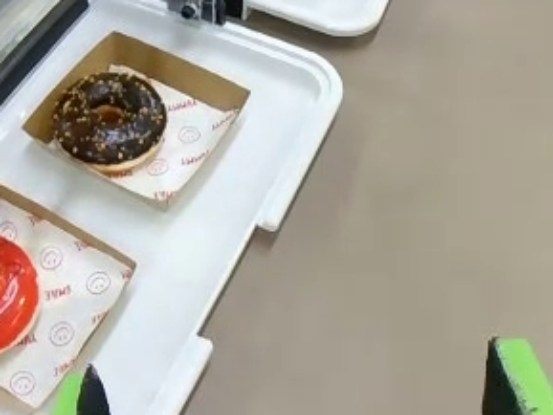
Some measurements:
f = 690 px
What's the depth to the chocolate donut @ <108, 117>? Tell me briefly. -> Approximately 56 cm.
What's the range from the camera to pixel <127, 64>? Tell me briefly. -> The camera is 63 cm from pixel <127, 64>.
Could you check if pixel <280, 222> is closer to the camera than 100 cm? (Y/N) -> Y
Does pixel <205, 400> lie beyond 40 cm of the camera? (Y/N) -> Y
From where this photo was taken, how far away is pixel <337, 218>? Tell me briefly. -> It's about 60 cm away.
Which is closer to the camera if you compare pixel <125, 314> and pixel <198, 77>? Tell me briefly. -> Pixel <125, 314>, it seems.
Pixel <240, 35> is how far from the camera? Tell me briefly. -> I'd say 67 cm.
